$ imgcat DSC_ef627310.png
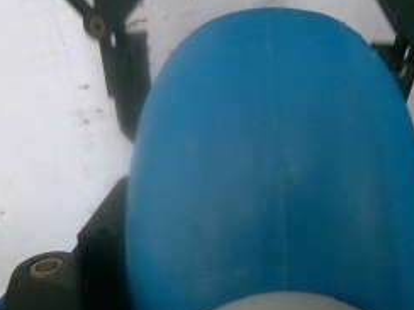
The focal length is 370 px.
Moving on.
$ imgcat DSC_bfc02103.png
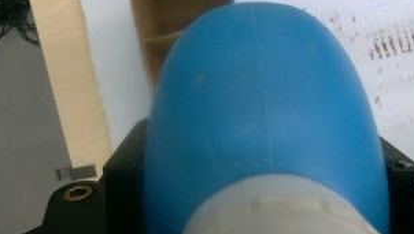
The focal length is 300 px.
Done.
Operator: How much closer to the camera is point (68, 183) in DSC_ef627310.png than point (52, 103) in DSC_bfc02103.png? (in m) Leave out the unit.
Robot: 0.822
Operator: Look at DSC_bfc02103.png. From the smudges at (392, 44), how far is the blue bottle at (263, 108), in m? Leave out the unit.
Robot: 0.458
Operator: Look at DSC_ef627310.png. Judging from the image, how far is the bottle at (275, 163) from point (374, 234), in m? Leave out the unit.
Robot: 0.022
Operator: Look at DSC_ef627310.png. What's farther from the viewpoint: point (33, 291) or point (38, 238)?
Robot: point (38, 238)
